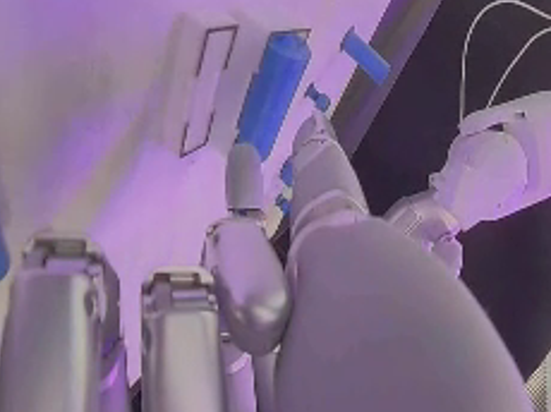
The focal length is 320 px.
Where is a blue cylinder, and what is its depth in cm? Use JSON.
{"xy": [286, 56], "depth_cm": 14.2}
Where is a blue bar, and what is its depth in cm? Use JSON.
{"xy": [350, 44], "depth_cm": 23.5}
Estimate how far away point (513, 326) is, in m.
1.054
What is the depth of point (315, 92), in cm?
24.2
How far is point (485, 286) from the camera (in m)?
1.044
